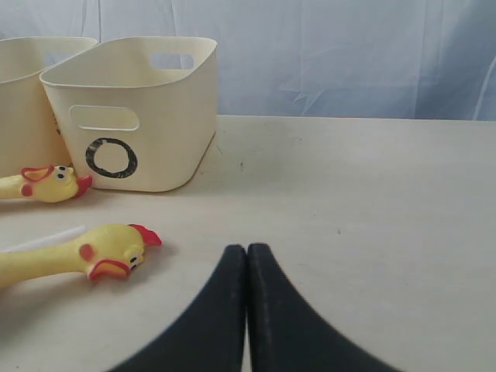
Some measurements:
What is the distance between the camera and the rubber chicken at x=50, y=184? roughly 44.7 cm
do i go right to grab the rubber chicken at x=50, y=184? no
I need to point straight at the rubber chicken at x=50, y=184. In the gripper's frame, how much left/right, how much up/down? 22.4 cm left, then 10.0 cm down
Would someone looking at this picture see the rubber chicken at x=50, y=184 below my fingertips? no
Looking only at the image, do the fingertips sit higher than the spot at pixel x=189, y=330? yes
